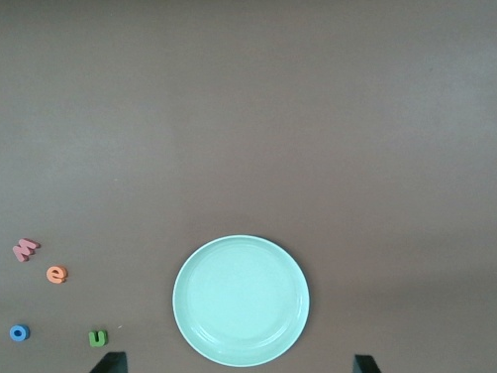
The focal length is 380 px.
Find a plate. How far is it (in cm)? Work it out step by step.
Location: (241, 289)
Endpoints: (173, 301), (308, 301)
Size in the image = 308 - 173 = 135 px
True size ~ 19.6 cm
Depth = focal length * true size / size in the image = 380 * 19.6 / 135 = 55.2 cm
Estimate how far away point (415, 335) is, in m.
0.59
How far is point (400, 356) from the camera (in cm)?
59.0
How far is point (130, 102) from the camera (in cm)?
54.1
